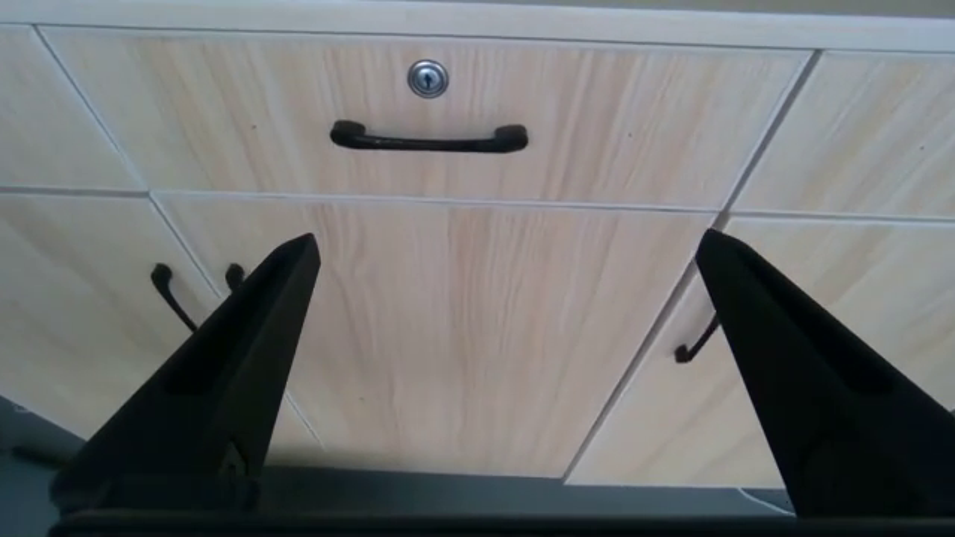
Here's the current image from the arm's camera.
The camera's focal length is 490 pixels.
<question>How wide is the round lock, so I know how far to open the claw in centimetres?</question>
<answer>About 2.0 centimetres.</answer>
